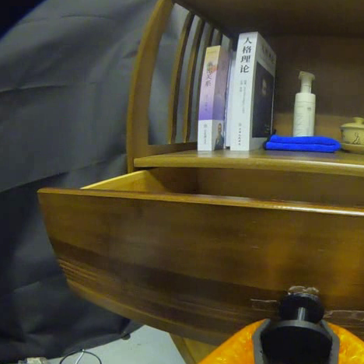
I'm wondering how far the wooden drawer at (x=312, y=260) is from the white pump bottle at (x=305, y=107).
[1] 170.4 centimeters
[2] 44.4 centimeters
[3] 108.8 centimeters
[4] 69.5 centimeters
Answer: [2] 44.4 centimeters
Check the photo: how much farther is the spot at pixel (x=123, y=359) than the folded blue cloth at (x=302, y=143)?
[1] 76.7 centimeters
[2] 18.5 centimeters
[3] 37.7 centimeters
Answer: [3] 37.7 centimeters
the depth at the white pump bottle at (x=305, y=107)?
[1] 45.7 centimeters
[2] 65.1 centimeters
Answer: [1] 45.7 centimeters
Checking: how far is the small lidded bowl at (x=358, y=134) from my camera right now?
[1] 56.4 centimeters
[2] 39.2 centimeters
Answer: [2] 39.2 centimeters
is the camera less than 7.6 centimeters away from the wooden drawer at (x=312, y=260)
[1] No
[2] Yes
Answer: [1] No
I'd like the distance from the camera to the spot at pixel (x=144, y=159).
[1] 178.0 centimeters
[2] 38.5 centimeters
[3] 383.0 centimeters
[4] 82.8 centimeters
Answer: [2] 38.5 centimeters
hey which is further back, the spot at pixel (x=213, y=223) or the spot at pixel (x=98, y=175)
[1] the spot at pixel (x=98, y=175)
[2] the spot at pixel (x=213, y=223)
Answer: [1] the spot at pixel (x=98, y=175)
